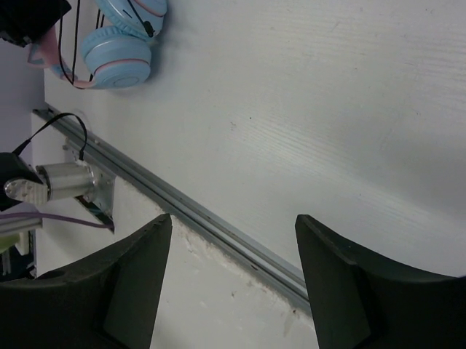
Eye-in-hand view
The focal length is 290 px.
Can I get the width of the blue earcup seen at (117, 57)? 8.0 cm
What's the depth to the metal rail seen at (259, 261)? 32.9 cm
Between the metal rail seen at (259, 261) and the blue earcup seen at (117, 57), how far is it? 29.2 cm
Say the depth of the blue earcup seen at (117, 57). 33.8 cm
